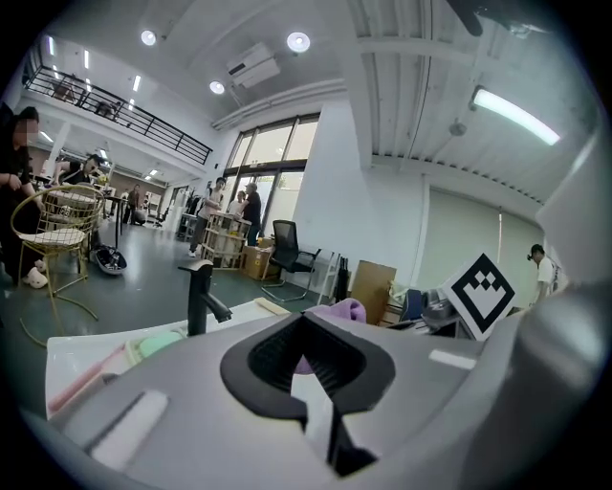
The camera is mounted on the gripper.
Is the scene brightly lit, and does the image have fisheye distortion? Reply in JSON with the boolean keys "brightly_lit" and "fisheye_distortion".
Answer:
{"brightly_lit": true, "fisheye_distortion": true}
Give the depth of the spot at (253, 198) relative to the camera. In feet, please.
Answer:
Approx. 7.8 feet
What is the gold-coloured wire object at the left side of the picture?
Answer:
A wire chair
Is the distance from the camera to the purple towel at (343, 309) smaller than the distance from the camera to the spot at (236, 125)?
Answer:
Yes
camera to the spot at (402, 298) distance pls
In feet, please.
Answer:
Approx. 4.7 feet
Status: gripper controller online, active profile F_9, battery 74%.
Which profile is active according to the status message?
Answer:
The active profile is F_9.
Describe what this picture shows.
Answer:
A wide-angle view past a gripper shows a large, high-ceilinged indoor workspace with people, chairs, boxes, a railed upper level and a table in the foreground with a purple cloth on it.
